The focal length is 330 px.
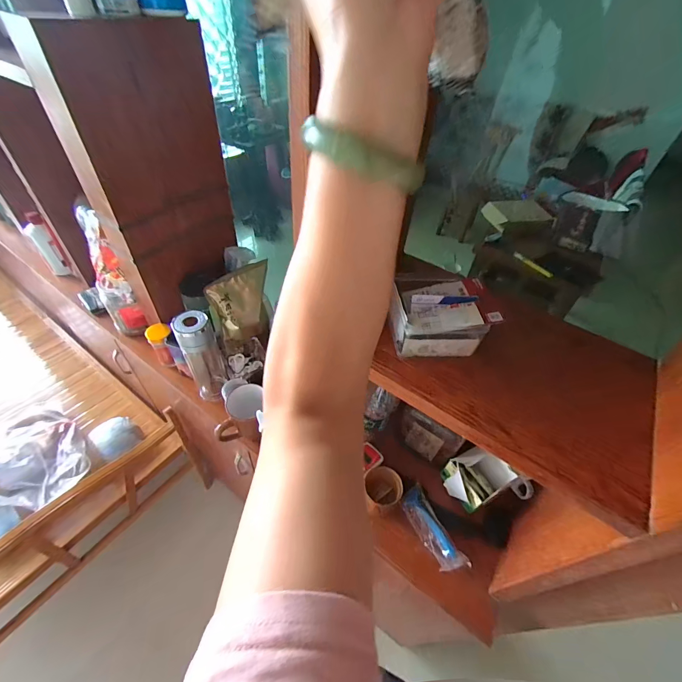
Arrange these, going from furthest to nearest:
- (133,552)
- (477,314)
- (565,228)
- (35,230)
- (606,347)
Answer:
1. (565,228)
2. (133,552)
3. (35,230)
4. (606,347)
5. (477,314)

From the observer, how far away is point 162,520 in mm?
1151

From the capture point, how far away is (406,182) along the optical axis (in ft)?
0.598

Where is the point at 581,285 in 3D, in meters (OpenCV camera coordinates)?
(1.508, -0.351, 2.093)

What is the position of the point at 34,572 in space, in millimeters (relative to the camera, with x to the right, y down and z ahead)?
(-739, 559, 806)

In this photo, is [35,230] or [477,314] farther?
[35,230]

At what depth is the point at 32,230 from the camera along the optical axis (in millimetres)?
971

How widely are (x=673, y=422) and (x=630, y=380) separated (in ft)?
0.310

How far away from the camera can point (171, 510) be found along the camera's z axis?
3.883 ft

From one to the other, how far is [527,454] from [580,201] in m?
2.113

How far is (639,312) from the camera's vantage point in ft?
6.719

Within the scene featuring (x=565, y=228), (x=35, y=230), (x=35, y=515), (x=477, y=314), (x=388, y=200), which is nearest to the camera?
(x=388, y=200)

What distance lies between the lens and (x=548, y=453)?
35.2 centimetres

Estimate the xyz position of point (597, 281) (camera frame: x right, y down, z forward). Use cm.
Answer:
(156.5, -36.5, 203.8)

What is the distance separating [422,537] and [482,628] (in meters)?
0.146

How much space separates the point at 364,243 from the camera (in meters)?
0.188

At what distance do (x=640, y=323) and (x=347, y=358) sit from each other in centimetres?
256.7

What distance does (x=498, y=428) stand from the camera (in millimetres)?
366

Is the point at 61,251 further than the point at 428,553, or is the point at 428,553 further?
the point at 61,251

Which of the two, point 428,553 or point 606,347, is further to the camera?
point 428,553

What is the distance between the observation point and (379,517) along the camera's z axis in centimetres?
59.1

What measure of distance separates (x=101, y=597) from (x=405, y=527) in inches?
40.90

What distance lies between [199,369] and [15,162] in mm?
689
